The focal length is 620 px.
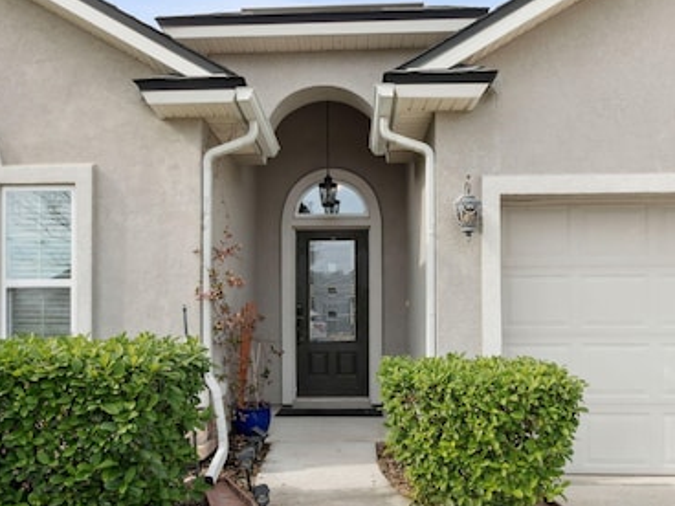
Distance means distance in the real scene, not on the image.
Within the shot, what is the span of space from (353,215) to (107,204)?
4305 mm

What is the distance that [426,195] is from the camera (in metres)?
6.46

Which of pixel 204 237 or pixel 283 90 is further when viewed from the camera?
pixel 283 90

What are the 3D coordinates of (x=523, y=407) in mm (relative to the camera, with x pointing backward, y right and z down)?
(-4518, 1382, 1153)

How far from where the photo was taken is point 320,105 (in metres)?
9.95

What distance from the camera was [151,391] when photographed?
13.5ft

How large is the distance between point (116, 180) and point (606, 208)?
4.98 meters

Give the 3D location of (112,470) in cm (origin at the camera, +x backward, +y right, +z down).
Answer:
(-400, -148, 143)

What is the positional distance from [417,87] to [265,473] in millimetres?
3942

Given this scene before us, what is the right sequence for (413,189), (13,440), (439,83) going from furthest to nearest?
(413,189)
(439,83)
(13,440)

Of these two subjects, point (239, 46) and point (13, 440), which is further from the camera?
point (239, 46)

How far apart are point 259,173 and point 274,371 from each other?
315 centimetres

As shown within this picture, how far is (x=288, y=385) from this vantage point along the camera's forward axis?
9642mm

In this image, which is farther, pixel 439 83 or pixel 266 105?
pixel 266 105

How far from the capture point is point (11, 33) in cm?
651

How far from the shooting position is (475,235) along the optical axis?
607 cm

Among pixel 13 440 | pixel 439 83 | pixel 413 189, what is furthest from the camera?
pixel 413 189

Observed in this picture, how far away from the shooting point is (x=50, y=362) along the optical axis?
4054 millimetres

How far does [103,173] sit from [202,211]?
108cm

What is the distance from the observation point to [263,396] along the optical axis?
9.40 meters

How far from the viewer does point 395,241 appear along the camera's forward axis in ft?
31.9

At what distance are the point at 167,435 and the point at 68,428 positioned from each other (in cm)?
63

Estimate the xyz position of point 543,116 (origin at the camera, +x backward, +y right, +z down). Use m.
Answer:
(-6.06, 1.99, -1.31)
